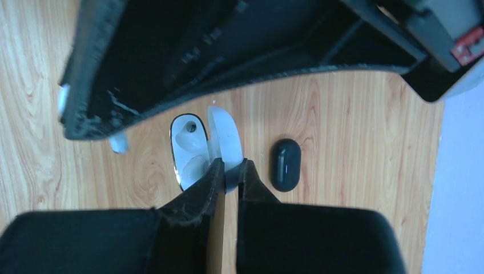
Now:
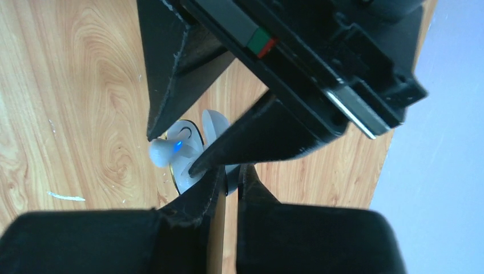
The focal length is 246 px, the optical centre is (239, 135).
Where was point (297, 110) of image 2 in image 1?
moved
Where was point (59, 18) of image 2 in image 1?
hidden
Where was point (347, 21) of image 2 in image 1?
moved
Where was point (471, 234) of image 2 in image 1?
out of view
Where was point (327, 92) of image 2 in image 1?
moved
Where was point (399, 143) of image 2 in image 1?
[445, 176]
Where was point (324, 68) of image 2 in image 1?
moved
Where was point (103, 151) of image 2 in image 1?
[136, 166]
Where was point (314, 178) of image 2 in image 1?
hidden
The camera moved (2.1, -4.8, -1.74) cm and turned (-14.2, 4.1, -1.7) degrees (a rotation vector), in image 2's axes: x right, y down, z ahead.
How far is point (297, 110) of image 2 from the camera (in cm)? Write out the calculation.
Same point in image 1: it moved, so can't triangulate
Depth by eye ≈ 6.7 cm
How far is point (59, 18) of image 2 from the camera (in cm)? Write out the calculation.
Same point in image 1: hidden, so can't triangulate
Depth by eye ≈ 19.2 cm
